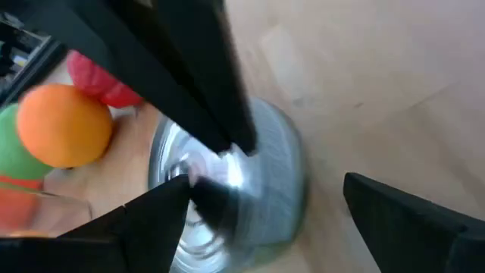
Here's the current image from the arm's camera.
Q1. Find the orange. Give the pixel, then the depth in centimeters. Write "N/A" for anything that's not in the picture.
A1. column 65, row 124, 20 centimetres

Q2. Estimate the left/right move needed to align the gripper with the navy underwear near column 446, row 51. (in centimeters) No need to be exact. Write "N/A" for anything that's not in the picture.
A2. N/A

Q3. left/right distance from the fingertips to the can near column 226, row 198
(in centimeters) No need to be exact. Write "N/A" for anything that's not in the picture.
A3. Left: 2 centimetres.

